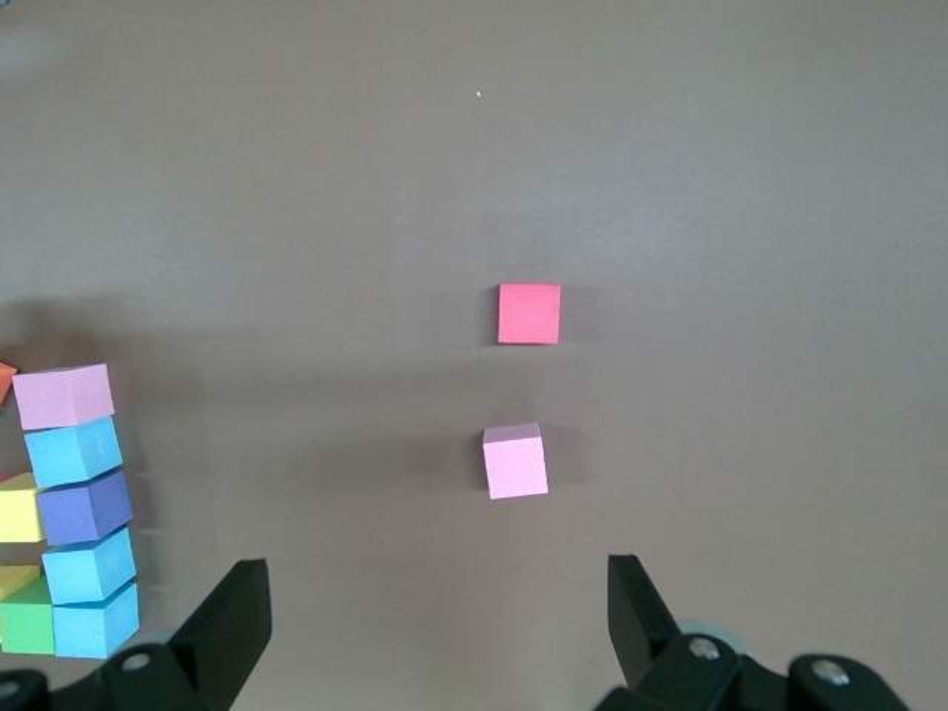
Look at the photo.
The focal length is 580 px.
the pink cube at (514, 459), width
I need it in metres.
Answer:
Roughly 0.058 metres.
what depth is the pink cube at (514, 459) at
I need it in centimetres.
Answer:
Its depth is about 58.8 centimetres.
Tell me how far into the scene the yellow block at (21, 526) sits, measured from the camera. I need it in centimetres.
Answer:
Approximately 62.7 centimetres.
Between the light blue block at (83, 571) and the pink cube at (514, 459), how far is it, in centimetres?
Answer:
~49.4 centimetres
